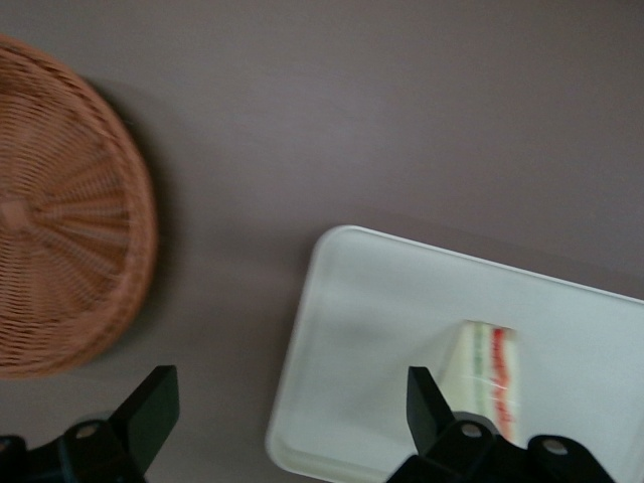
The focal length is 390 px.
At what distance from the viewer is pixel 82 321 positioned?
36.7 centimetres

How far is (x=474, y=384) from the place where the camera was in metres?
0.316

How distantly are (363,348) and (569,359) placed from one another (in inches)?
7.83

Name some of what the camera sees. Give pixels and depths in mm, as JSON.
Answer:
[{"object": "basket", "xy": [60, 253], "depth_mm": 370}, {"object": "sandwich", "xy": [488, 377], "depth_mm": 319}]

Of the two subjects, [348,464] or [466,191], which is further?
[348,464]

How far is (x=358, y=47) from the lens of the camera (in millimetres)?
343

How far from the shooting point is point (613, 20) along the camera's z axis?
0.332 m

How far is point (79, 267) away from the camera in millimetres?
371

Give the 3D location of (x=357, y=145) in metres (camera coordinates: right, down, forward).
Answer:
(0.030, -0.092, 0.356)

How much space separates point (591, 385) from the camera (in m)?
0.379

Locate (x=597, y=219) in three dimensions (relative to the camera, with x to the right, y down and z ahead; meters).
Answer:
(0.251, -0.025, 0.358)

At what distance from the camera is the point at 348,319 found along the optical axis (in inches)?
14.96

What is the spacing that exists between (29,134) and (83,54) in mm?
87

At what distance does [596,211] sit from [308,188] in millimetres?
266

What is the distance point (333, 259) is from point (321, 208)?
1.92 inches

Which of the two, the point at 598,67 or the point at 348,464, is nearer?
the point at 598,67

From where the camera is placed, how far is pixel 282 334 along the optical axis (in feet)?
1.267

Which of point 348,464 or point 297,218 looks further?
point 348,464
